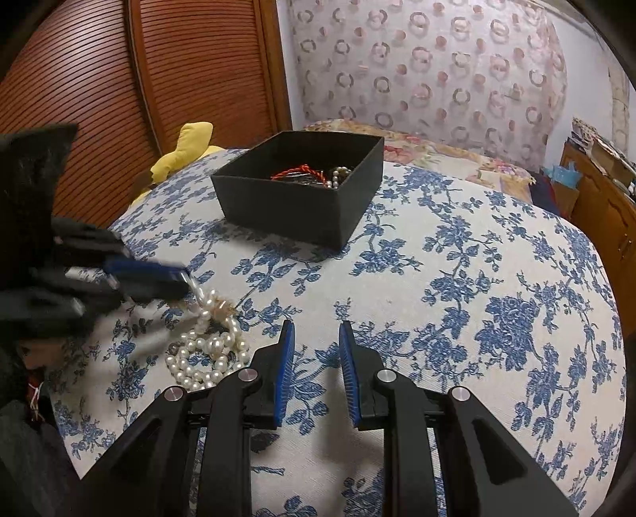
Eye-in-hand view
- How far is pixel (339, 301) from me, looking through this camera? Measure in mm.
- Around 163 mm.
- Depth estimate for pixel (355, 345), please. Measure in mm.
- Around 98 mm.
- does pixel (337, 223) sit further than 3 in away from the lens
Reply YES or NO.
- YES
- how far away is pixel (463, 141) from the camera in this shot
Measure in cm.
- The camera is 151.4 cm from pixel (463, 141).
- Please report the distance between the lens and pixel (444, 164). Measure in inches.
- It's 36.9 in away.
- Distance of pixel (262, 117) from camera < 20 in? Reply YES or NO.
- NO
